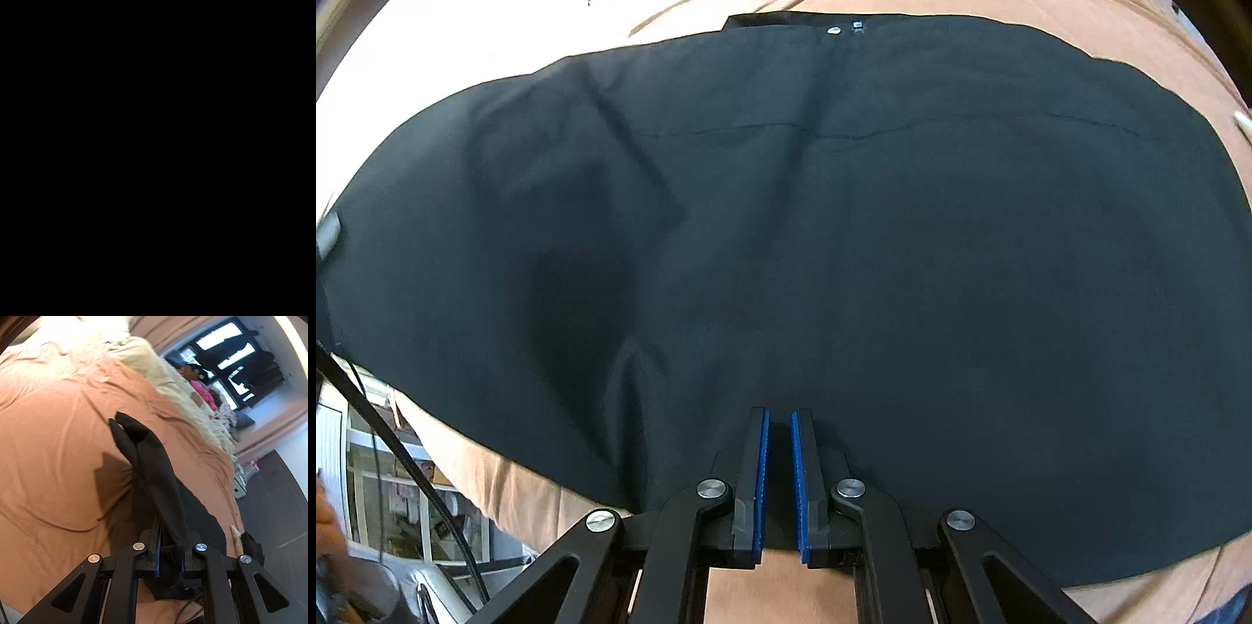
how far away is the terracotta cover located at (x=49, y=457) from the grey floor located at (x=286, y=505)
A) 1928 millimeters
B) 2798 millimeters
Answer: A) 1928 millimeters
Which is farther from the spot the photo was taken from, the terracotta cover located at (x=49, y=457) or the grey floor located at (x=286, y=505)?
A) the terracotta cover
B) the grey floor
Answer: B) the grey floor
Could you work out the distance between point (x=238, y=492) and the cream blanket located at (x=167, y=377)?
A) 1565 millimeters
B) 919 millimeters
C) 540 millimeters
Answer: A) 1565 millimeters
Can you tell how far the cream blanket located at (x=167, y=377) is from the camera?
A) 1517 millimeters
B) 931 millimeters
Answer: B) 931 millimeters
